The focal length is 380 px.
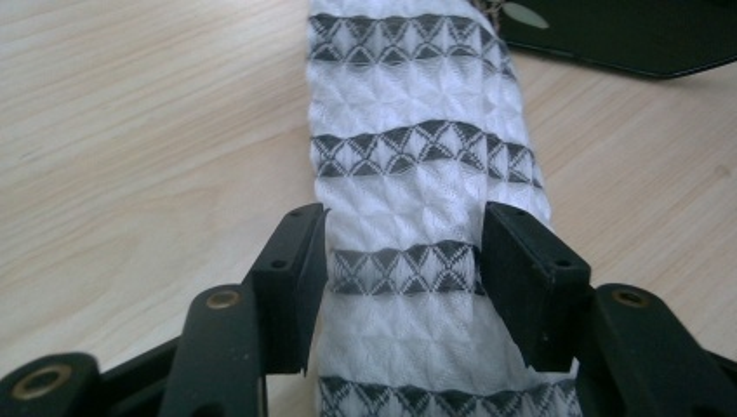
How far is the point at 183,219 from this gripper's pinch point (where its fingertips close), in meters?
0.07

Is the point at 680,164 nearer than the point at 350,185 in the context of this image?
No

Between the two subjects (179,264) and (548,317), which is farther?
(179,264)

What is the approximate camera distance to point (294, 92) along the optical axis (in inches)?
5.92

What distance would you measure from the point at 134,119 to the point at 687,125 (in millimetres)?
225

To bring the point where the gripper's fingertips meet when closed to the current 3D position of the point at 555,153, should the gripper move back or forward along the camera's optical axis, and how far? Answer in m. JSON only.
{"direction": "forward", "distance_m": 0.036}

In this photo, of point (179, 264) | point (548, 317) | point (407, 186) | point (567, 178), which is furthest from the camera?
point (567, 178)

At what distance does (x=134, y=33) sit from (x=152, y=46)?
10 mm

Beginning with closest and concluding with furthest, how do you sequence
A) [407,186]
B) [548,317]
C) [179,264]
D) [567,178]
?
[548,317], [407,186], [179,264], [567,178]

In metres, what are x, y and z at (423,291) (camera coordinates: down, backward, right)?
(0.020, -0.090, 0.013)

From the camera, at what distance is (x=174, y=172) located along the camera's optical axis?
134 mm

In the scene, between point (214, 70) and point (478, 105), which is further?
point (214, 70)

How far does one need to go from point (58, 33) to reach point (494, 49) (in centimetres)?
17.1

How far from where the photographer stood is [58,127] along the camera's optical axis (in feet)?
0.45

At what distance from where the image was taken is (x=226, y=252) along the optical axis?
12.5 centimetres

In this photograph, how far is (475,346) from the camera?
87 millimetres

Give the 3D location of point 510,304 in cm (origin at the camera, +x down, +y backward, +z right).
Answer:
(2.1, -8.0, 3.0)

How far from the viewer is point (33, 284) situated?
0.12 m

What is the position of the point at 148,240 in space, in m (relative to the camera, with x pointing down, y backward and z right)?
(0.011, -0.124, -0.073)

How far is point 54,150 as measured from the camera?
0.438 feet

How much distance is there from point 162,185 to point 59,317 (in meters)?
0.05

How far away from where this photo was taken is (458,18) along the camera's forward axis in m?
0.11

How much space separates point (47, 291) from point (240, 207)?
0.206 feet

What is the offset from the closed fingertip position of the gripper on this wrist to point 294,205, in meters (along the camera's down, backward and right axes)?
(-0.008, -0.019, -0.036)

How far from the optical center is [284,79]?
0.15 metres

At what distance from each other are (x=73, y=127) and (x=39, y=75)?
0.03 meters

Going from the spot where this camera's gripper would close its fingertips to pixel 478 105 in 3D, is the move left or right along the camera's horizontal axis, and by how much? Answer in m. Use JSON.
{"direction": "right", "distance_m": 0.020}
